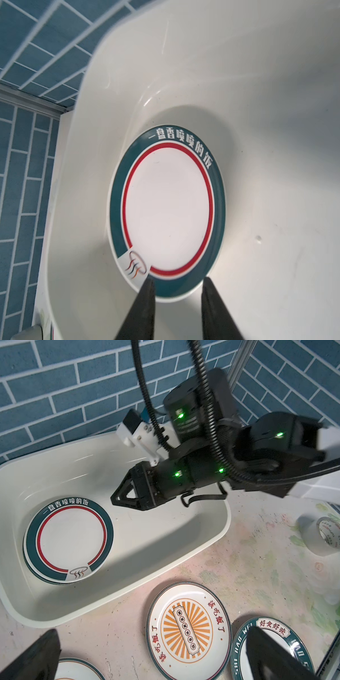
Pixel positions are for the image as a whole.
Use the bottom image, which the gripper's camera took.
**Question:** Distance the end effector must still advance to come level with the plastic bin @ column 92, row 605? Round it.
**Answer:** It's 16 cm.

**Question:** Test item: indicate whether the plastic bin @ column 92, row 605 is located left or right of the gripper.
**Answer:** It's left for the plastic bin @ column 92, row 605.

